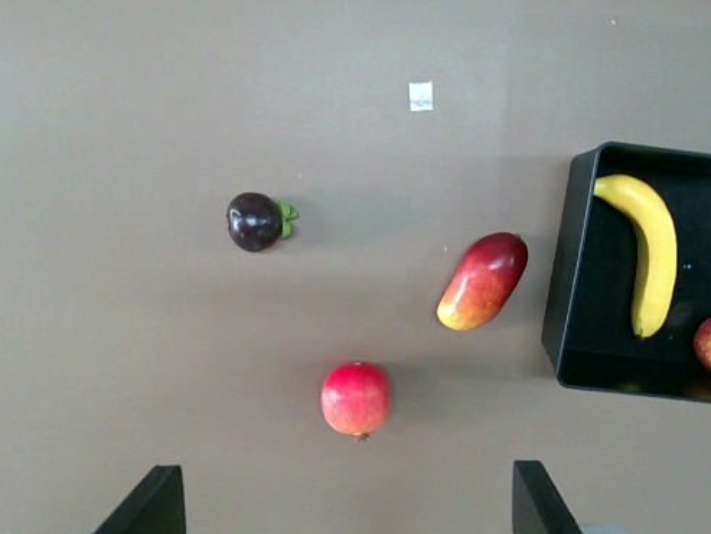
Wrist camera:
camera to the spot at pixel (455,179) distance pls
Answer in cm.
60.8
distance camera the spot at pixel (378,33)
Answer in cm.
58.6
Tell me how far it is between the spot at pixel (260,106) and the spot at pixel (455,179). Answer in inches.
8.9
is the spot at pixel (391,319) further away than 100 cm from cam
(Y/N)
N
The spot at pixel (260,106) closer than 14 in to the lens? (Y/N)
N
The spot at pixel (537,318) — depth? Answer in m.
0.633
